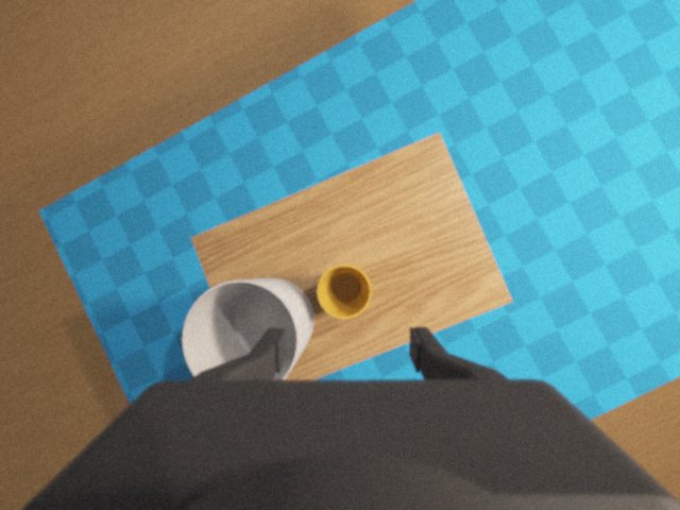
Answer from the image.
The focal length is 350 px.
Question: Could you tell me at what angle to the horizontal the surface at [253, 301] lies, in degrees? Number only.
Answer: 0

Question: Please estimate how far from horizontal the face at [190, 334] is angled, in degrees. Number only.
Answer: 90

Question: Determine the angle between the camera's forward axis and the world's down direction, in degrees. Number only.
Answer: 4

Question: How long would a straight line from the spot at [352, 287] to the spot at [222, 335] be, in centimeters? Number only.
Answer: 19.9

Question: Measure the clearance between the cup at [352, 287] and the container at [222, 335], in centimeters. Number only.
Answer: 2.4

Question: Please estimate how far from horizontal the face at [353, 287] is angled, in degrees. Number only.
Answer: 0

